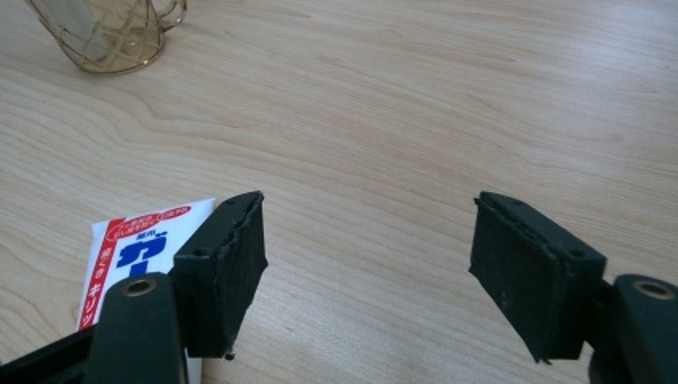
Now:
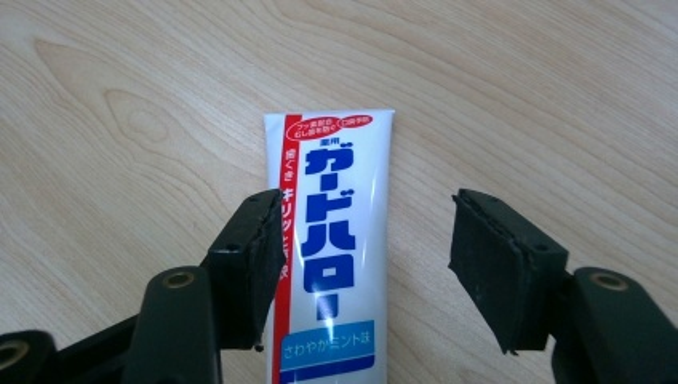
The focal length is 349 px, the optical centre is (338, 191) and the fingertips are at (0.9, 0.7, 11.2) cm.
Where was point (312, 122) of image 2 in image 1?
[133, 221]
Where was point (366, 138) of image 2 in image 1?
[181, 224]
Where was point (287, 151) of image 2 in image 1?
[103, 251]
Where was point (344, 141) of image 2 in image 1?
[159, 231]
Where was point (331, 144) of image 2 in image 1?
[147, 236]
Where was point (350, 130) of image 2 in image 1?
[168, 221]
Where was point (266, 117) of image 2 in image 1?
[94, 226]
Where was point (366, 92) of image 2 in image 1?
[198, 188]
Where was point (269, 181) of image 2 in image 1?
[84, 282]
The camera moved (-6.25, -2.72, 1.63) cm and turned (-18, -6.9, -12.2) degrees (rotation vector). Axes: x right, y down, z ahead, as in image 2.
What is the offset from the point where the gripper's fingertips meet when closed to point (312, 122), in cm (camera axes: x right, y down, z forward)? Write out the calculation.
In image 1: (133, 221)
Lens distortion: small
With the camera's turn undone = (133, 221) rotated by (18, 6.9, 12.2) degrees = (189, 73)
Shift in x = 189 - 312 = -123 px
Pixels from centre = 189 - 338 = -149 px
Depth = (focal length * move right - pixels from centre * move ahead) / shift = (349 * (-6.25) - (-149) * 1.63) / (-123) = (-2181.25 - (-242.87)) / (-123) = -1938.38 / (-123) = 15.8 cm
Right of the camera = (x - centre x) * depth / focal length = (312 - 338) * 15.8 / 349 = -1.2 cm
Down from the camera = (y - centre y) * depth / focal length = (122 - 191) * 15.8 / 349 = -3.1 cm
Offset = (right, down, depth) - fingertips = (-1.2, -3.1, 15.8) - (0.9, 0.7, 11.2) = (-2.1, -3.8, 4.6) cm
Is that point where the fingertips would close? no
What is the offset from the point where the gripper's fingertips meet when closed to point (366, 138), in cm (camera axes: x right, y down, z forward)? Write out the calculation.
In image 1: (181, 224)
Lens distortion: small
With the camera's turn undone = (181, 224) rotated by (18, 6.9, 12.2) degrees = (233, 85)
Shift in x = 233 - 366 = -133 px
Pixels from centre = 233 - 338 = -105 px
Depth = (focal length * move right - pixels from centre * move ahead) / shift = (349 * (-6.25) - (-105) * 1.63) / (-133) = (-2181.25 - (-171.15)) / (-133) = -2010.1 / (-133) = 15.1 cm
Right of the camera = (x - centre x) * depth / focal length = (366 - 338) * 15.1 / 349 = 1.2 cm
Down from the camera = (y - centre y) * depth / focal length = (138 - 191) * 15.1 / 349 = -2.3 cm
Offset = (right, down, depth) - fingertips = (1.2, -2.3, 15.1) - (0.9, 0.7, 11.2) = (0.3, -3.0, 3.9) cm
Is that point where the fingertips would close? no
